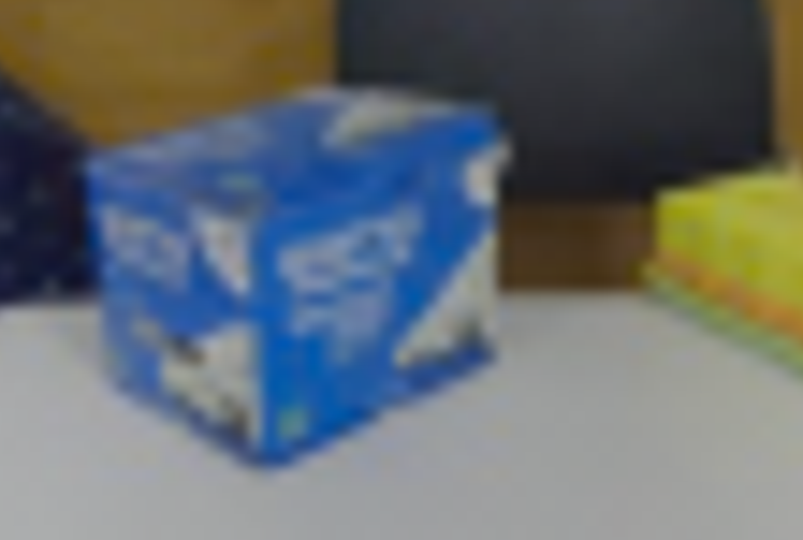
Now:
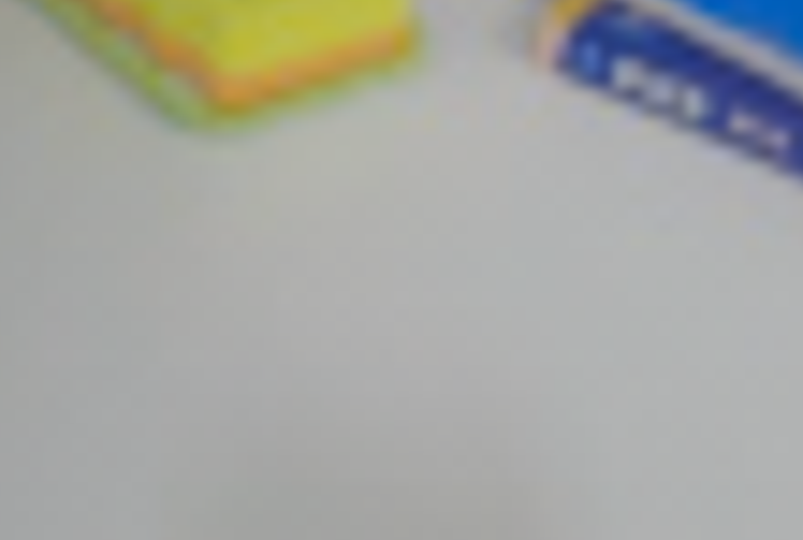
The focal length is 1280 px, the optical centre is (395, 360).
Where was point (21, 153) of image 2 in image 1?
[788, 457]
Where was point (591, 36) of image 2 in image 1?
out of view
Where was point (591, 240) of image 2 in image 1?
out of view
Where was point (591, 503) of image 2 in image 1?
out of view
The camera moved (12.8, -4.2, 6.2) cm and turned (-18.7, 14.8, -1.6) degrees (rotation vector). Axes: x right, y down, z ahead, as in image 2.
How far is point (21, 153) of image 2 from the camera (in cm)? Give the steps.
Match in image 1: (788, 457)
Lens distortion: too large to triangulate
Depth by eye ≈ 34.9 cm
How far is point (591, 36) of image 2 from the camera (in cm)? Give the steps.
Match in image 1: out of view, so can't triangulate
Depth by eye ≈ 40.5 cm
